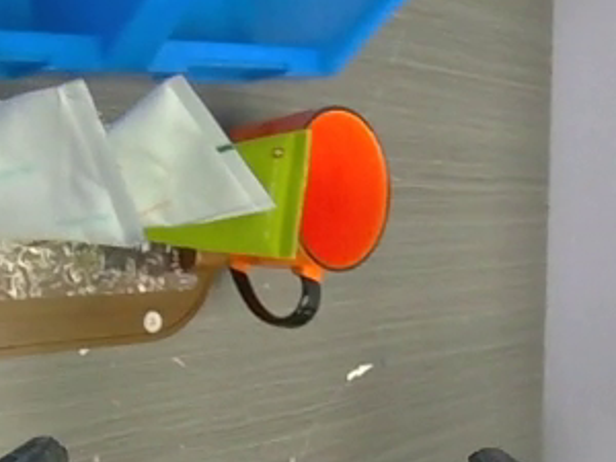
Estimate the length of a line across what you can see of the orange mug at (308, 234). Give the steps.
Physical span ≈ 11.4 cm
Edges: (307, 323), (310, 112)
Apparent span = √((310 - 307)² + (323 - 112)²) = 211 px
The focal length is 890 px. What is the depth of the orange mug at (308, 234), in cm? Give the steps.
Distance = focal length × physical span / apparent span = 890 × 11.4 / 211 = 48.1 cm
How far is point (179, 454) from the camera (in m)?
0.53
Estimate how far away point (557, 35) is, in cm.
82.7
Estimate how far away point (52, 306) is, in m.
0.43
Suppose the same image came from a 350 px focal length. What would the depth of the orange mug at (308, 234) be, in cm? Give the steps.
Distance = focal length × physical span / apparent span = 350 × 11.4 / 211 = 18.9 cm
